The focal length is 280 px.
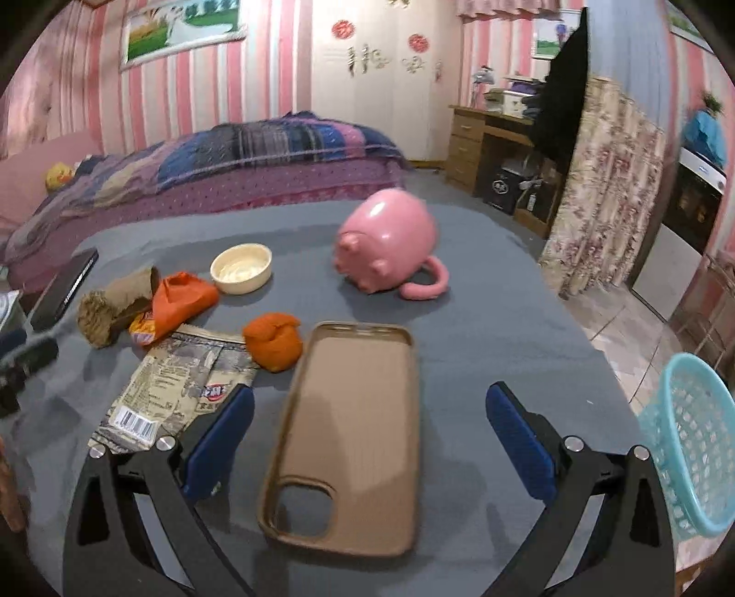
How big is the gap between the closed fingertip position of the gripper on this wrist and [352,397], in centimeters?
4.2

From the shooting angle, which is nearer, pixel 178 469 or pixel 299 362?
pixel 178 469

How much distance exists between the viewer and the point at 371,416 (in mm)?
154

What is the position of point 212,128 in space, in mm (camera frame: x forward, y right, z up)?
(2041, -1493, 1660)

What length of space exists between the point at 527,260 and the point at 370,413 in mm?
270

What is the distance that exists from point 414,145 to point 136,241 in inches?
109.54

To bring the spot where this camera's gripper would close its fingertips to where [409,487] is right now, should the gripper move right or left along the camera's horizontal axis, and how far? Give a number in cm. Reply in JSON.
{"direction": "right", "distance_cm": 2.0}

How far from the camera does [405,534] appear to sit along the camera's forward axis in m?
0.10

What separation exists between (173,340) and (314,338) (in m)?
0.12

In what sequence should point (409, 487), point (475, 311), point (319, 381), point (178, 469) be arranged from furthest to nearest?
point (475, 311)
point (319, 381)
point (409, 487)
point (178, 469)

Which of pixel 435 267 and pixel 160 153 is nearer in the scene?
pixel 435 267

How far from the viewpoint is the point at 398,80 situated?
203.4 cm

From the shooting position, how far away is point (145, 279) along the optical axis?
7.58 inches

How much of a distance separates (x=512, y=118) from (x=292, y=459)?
2.14 meters

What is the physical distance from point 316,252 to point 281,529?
0.25m

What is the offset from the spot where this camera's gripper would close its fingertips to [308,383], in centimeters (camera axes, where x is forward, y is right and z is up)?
(4.1, -3.9, -1.5)

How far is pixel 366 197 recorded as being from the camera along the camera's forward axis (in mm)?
1171

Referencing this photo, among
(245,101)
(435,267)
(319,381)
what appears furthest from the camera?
(245,101)

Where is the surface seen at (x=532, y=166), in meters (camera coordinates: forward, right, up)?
(1.618, 1.179, 0.968)

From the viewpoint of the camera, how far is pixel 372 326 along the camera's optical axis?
8.07 inches

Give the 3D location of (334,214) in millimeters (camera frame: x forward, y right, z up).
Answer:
(334, -41, 106)

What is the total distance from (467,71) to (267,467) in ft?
10.99

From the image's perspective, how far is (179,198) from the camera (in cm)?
83.5

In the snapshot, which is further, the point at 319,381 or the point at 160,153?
the point at 160,153

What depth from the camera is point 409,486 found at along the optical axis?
12.1 centimetres

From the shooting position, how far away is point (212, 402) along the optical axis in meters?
0.15

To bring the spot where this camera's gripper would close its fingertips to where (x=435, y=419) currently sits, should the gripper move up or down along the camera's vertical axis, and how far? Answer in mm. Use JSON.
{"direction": "down", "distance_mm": 33}
